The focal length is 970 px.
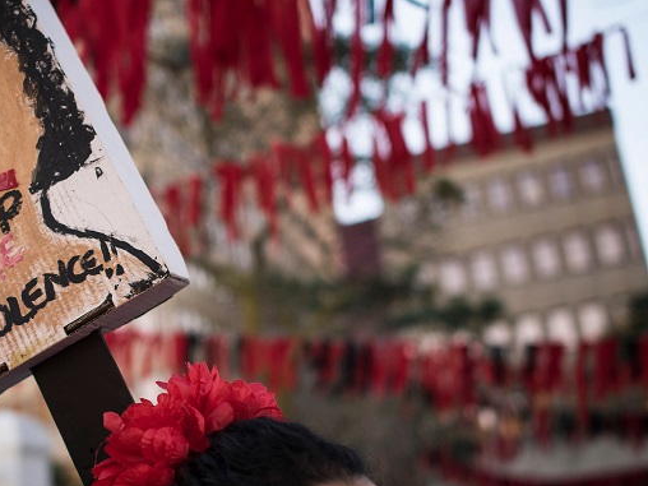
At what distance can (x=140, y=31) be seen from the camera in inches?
181

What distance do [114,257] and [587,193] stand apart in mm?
40497

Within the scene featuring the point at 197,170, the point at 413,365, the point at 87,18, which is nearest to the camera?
the point at 87,18

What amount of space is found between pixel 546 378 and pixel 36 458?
21.1ft

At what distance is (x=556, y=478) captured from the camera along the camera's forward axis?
33.6 metres

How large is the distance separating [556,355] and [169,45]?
21.0 ft

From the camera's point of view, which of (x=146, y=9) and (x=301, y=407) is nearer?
(x=146, y=9)

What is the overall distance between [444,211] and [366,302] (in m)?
2.23

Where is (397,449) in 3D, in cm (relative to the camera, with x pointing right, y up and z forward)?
(128, -364, 1717)

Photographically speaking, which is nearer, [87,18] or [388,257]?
[87,18]

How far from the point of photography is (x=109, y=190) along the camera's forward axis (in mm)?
1601

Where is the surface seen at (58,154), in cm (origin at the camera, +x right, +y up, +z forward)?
(-46, 15, 164)

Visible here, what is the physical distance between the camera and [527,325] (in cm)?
4003

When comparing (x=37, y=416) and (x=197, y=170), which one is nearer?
(x=197, y=170)

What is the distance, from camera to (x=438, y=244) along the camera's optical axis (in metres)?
19.0

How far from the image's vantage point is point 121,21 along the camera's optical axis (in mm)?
4516

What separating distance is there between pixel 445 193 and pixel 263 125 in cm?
390

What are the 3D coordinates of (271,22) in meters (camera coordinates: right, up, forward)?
(-0.25, 1.04, 4.59)

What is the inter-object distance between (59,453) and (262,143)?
519 inches

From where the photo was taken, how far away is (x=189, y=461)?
1.61 meters

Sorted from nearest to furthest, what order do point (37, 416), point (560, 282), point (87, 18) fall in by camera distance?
point (87, 18) → point (37, 416) → point (560, 282)

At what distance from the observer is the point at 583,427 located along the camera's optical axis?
52.1 feet

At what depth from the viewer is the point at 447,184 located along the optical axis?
55.1 feet
